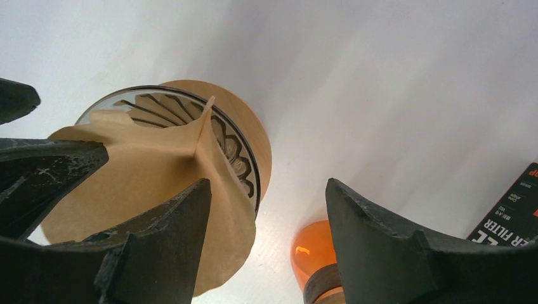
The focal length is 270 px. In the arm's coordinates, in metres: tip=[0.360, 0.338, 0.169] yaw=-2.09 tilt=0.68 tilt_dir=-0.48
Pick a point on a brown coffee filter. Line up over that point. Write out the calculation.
Brown coffee filter: pixel (161, 158)
Where the gripper would land: (274, 136)
Gap right in the picture ≈ -0.055 m
Gap up in the picture ≈ 0.014 m, ignoring height (the point only appears below the landing spot because of the viewpoint)
Picture right, in the arm's axes = (cos(yaw), sin(yaw)) = (cos(-2.09), sin(-2.09)) = (-0.496, -0.868)
Picture up, in the arm's axes = (-sin(yaw), cos(yaw)) = (0.868, -0.496)
Move = gap right × picture right + gap up × picture up = -0.055 × (-0.496, -0.868) + 0.014 × (0.868, -0.496) = (0.039, 0.041) m
Target = tip + move = (0.360, 0.338) + (0.039, 0.041) = (0.399, 0.379) m
Length of the move = √(0.039² + 0.041²) = 0.057 m
Lined up already (within 0.02 m)? 0.057 ≥ 0.02, so no
